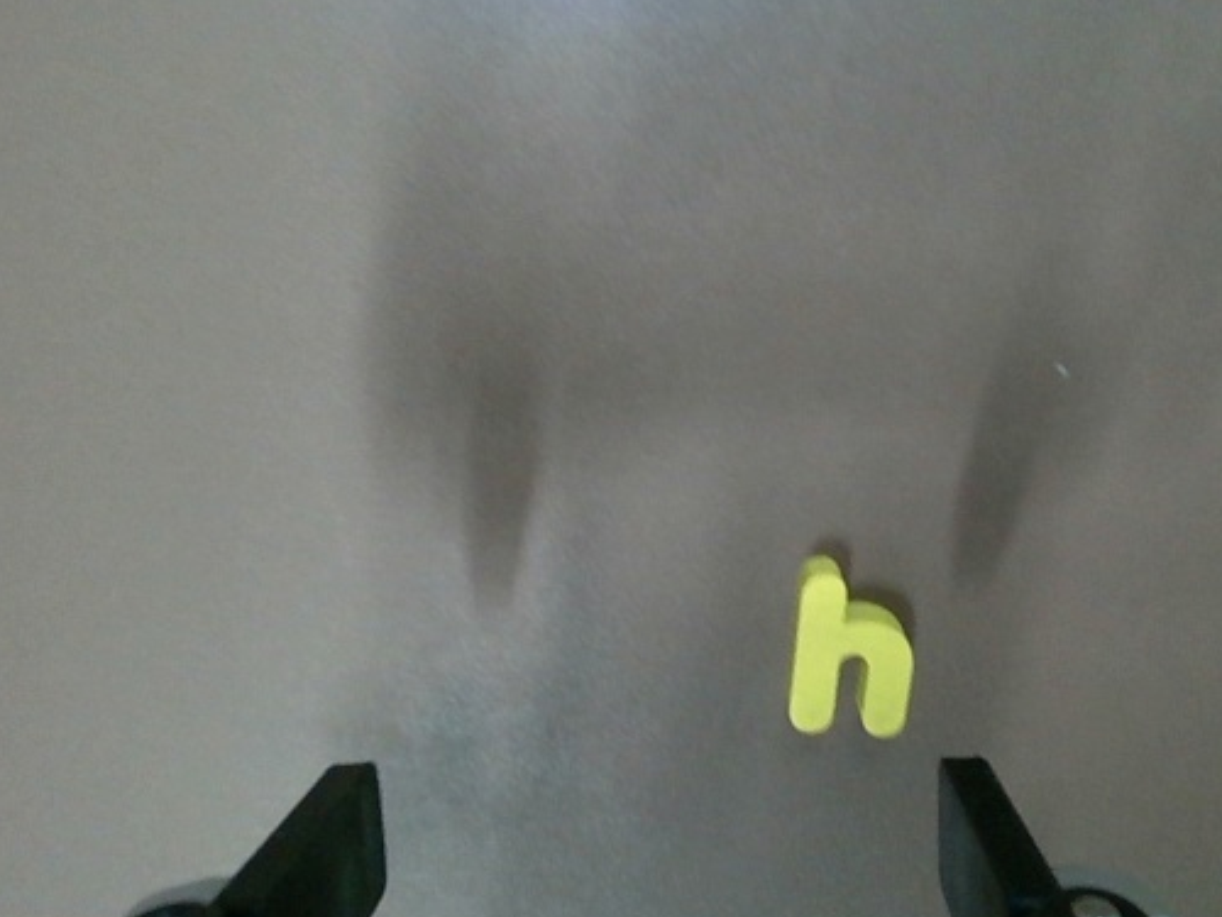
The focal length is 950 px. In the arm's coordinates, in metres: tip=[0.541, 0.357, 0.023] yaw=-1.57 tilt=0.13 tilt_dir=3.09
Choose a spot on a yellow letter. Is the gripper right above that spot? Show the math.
Yellow letter: pixel (841, 627)
Spot straight below the gripper: (669, 692)
Offset right in the picture ≈ 0.034 m
Offset up in the picture ≈ 0.017 m
Picture right, in the arm's axes = (cos(yaw), sin(yaw)) = (cos(-1.57), sin(-1.57)) = (0.001, -1.000)
Picture up, in the arm's axes = (-sin(yaw), cos(yaw)) = (1.000, 0.001)
Move = offset right × picture right + offset up × picture up = 0.034 × (0.001, -1.000) + 0.017 × (1.000, 0.001) = (0.017, -0.034) m
Target = tip + move = (0.541, 0.357) + (0.017, -0.034) = (0.558, 0.323) m
Length of the move = √(0.017² + (-0.034)²) = 0.038 m
Lined up (within 0.02 m)? 0.038 ≥ 0.02, so no
